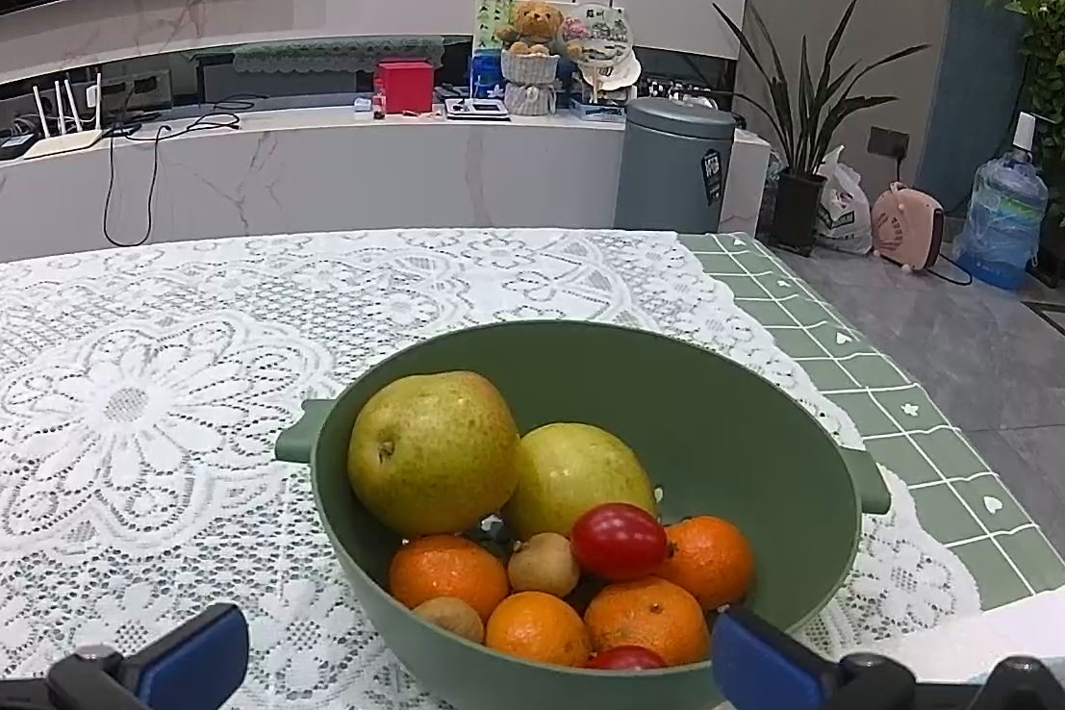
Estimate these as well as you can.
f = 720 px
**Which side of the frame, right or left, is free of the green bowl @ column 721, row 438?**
left

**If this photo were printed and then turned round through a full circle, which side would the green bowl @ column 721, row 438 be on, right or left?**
right

